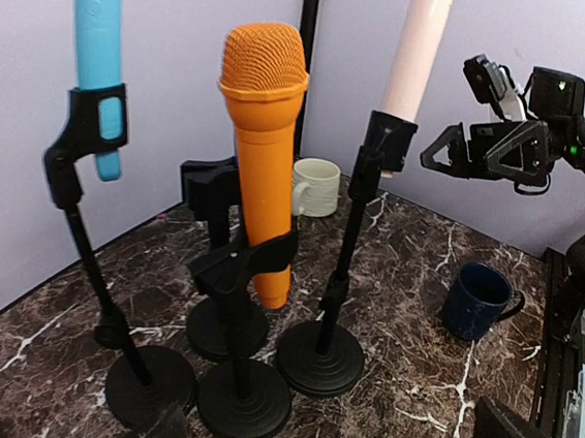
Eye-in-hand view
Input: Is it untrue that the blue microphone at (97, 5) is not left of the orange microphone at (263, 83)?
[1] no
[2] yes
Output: 2
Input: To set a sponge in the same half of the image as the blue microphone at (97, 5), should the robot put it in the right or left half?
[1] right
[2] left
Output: 2
